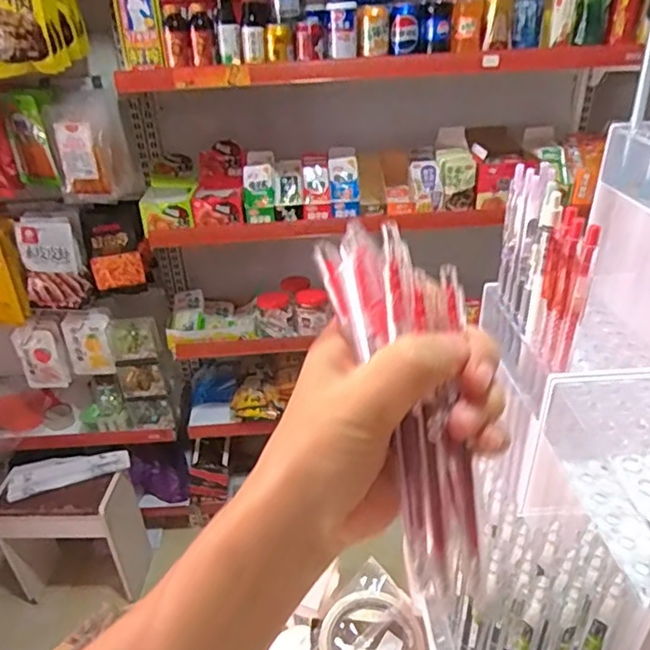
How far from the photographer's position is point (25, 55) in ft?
4.174

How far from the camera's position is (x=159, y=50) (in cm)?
132.1

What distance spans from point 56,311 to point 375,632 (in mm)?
1313

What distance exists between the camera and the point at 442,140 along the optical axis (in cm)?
151.5

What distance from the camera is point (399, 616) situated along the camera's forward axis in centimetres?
51.4

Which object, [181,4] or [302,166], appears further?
[302,166]

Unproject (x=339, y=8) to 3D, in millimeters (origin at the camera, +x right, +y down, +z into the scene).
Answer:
(30, -645, 1311)

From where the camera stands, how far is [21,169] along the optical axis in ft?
4.714

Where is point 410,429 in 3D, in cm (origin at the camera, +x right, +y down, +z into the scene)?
(3.4, 4.3, 23.3)

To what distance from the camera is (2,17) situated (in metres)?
1.250

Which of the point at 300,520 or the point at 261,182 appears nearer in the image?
the point at 300,520

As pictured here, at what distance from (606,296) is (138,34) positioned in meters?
1.196

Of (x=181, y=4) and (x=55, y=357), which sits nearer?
(x=181, y=4)

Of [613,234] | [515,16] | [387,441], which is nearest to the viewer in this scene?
[387,441]

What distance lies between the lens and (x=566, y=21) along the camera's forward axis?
4.416 feet

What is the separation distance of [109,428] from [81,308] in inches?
13.88

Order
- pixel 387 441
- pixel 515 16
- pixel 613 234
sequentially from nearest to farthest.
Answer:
1. pixel 387 441
2. pixel 613 234
3. pixel 515 16

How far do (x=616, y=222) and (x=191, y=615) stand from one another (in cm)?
39.3

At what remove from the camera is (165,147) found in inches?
65.78

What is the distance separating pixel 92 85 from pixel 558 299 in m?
1.463

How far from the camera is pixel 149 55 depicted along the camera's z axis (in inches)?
52.24

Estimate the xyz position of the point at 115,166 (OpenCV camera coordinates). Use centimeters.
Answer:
(-48.9, -35.9, 141.8)

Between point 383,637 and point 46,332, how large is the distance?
1341 millimetres
